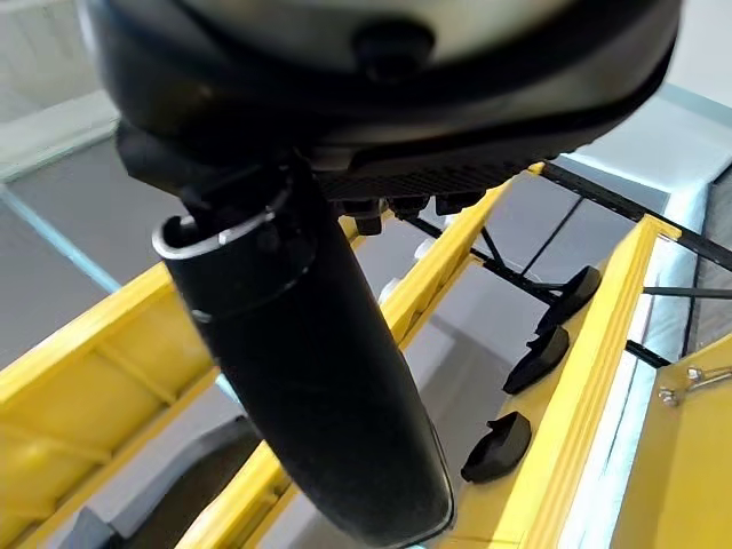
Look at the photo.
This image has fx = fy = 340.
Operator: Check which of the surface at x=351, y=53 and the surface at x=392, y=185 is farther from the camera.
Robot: surface at x=392, y=185
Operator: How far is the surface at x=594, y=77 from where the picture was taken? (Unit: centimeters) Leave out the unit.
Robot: 4.6
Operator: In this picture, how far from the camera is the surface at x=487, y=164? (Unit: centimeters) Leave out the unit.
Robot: 6.1
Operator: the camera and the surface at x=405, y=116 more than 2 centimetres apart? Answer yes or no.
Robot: Yes.
